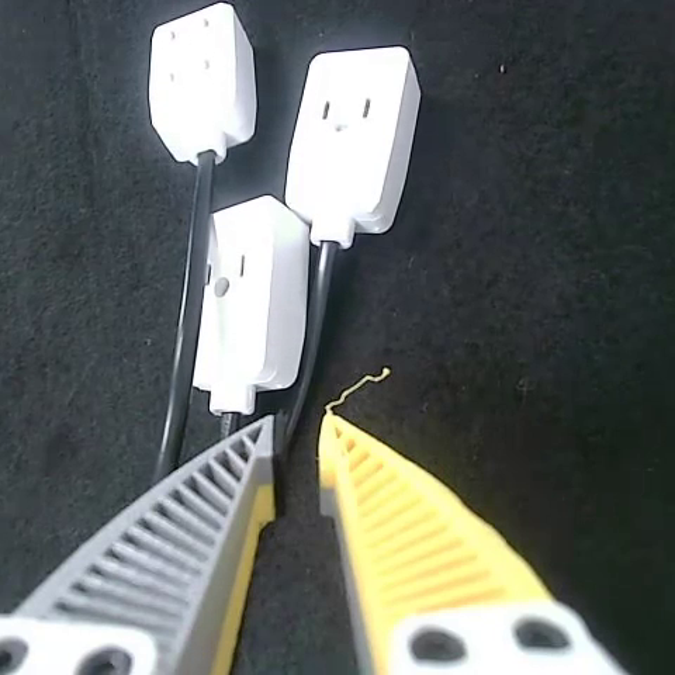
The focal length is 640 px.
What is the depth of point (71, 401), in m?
0.193
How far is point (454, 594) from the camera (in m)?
0.092
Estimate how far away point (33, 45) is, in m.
0.252
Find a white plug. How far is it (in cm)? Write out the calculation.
Location: (352, 139)
Endpoints: (334, 240), (369, 49)
Size in the image = √((369 - 334)² + (240 - 49)²) = 194 px
Actual size ≈ 5.4 cm
Distance from the camera = focal length · actual size / size in the image = 640 · 5.4 / 194 = 17.8 cm
